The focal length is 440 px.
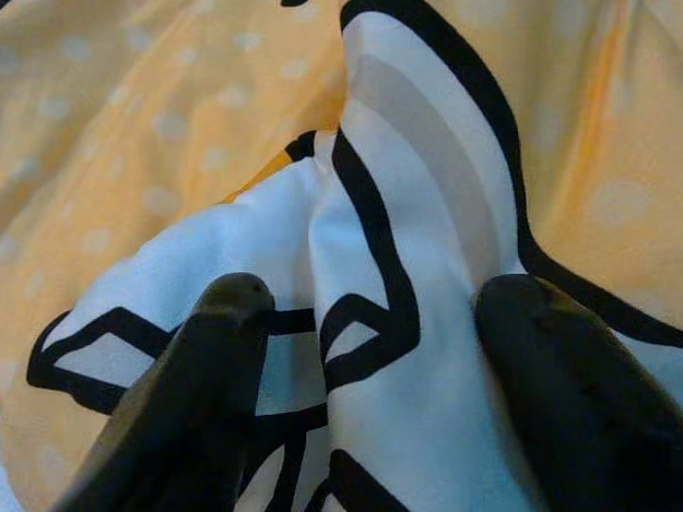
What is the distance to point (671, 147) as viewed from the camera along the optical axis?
0.345ft

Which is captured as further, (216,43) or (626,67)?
(216,43)

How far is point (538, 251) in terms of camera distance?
11.0 cm

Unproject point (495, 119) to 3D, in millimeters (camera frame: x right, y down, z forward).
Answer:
(34, -30, 97)

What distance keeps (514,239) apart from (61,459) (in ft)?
0.380

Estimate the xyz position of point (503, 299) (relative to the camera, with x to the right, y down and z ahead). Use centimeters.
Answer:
(3.1, 0.9, 8.6)

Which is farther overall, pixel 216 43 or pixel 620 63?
pixel 216 43

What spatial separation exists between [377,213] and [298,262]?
25 millimetres

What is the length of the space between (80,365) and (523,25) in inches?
5.12

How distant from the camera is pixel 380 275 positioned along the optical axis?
93 mm

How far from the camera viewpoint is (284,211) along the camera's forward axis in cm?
11.6

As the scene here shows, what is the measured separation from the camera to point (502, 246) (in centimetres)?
10.1

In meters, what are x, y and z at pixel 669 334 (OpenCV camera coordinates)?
(0.073, 0.017, 0.098)

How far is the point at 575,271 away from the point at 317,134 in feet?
0.265

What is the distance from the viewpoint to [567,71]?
0.116m

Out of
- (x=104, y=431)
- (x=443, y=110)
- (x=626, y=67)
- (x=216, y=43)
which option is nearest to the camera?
(x=104, y=431)

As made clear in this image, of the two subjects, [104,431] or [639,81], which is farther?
[639,81]

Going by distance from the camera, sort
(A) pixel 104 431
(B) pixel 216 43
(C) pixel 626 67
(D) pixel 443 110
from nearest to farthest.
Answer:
(A) pixel 104 431 < (D) pixel 443 110 < (C) pixel 626 67 < (B) pixel 216 43

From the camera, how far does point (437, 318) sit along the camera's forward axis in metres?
0.090

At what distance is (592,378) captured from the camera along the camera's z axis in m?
0.064

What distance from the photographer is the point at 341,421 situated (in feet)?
0.258

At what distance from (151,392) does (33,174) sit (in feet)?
0.471

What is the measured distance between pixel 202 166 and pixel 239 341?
8.9 centimetres
